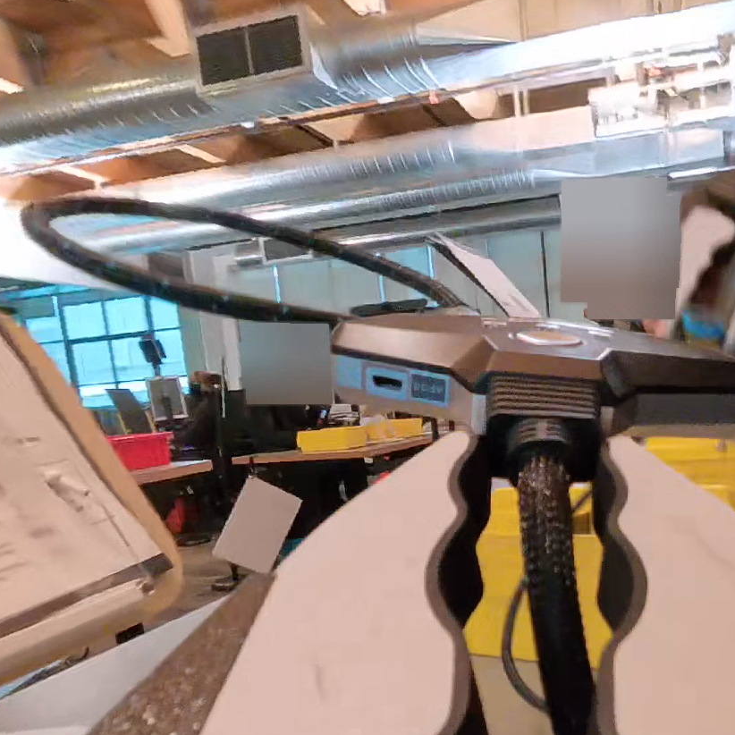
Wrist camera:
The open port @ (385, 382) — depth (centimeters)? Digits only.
16.9

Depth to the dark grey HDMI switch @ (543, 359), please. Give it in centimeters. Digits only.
14.8

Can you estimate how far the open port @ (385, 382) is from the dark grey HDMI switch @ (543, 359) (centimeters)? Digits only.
3.8

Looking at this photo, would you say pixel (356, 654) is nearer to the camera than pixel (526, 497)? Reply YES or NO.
YES

